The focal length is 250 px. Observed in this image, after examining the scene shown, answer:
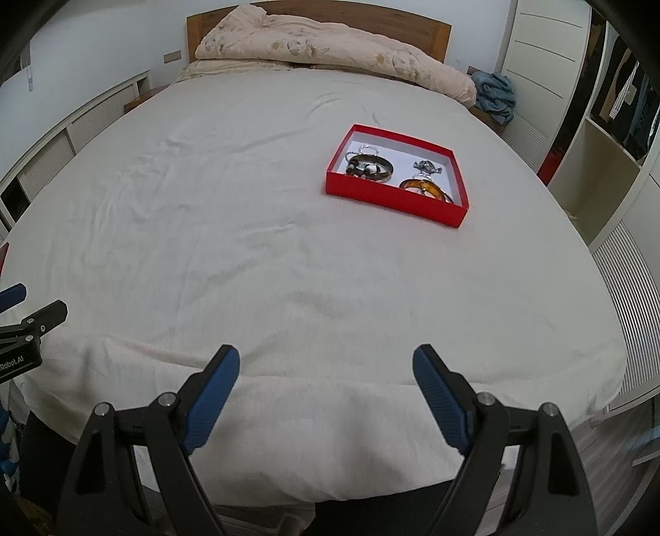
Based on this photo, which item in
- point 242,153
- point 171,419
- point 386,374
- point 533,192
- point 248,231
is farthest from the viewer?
point 533,192

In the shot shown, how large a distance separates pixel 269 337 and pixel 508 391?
239mm

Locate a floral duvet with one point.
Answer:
[330, 49]

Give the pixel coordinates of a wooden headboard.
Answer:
[412,22]

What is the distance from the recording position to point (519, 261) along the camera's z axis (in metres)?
0.29

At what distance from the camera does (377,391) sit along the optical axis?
0.608ft

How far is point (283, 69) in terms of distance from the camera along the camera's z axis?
959 millimetres

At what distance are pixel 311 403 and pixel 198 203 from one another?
283 millimetres

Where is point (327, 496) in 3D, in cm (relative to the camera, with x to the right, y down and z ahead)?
(0.1, 15.7, 13.2)

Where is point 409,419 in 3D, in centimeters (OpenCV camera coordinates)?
(6.6, 11.1, 17.0)

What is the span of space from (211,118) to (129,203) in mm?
356

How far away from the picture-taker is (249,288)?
0.769ft

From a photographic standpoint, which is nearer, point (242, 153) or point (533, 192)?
point (242, 153)

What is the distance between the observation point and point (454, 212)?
29.2 centimetres

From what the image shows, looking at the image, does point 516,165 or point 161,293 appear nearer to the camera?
point 161,293

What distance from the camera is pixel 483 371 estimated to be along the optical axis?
19.9cm

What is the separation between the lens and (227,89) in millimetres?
708

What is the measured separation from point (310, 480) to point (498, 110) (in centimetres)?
182.0

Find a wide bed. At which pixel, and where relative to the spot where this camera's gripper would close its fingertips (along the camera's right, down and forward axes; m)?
[288,268], offset (-0.039, -0.046, 0.122)

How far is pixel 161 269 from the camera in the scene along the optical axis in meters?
0.24
